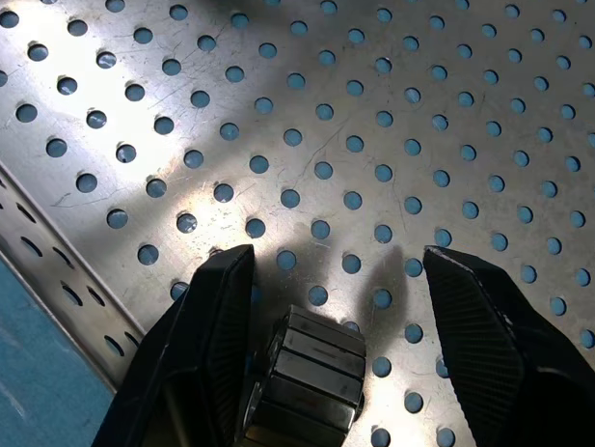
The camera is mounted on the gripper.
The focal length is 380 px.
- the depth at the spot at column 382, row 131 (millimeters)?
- 132 millimetres
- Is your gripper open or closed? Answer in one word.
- Open
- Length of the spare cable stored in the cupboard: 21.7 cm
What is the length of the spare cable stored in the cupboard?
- 21.7 cm
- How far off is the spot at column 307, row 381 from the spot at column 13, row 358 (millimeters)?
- 80 millimetres
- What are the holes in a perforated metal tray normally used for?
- They normally let liquid or air pass through while the tray holds items.
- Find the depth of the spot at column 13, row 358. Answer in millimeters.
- 101 millimetres
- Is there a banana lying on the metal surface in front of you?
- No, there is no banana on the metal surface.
